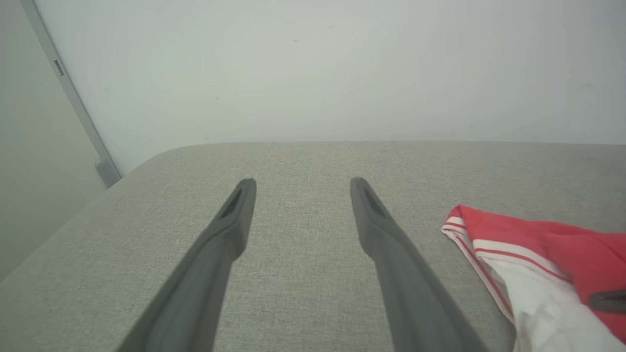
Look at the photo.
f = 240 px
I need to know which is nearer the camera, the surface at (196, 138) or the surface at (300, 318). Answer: The surface at (300, 318).
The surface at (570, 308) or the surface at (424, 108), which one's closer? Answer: The surface at (570, 308).
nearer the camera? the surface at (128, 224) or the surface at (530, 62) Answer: The surface at (128, 224).
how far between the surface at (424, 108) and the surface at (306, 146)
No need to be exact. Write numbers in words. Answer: Thirty-two centimetres.
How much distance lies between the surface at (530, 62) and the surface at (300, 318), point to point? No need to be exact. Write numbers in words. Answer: Sixty-six centimetres.
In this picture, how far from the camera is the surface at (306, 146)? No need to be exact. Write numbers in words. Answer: Forty-four centimetres.
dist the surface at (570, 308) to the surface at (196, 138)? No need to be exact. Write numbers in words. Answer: Seventy-five centimetres.
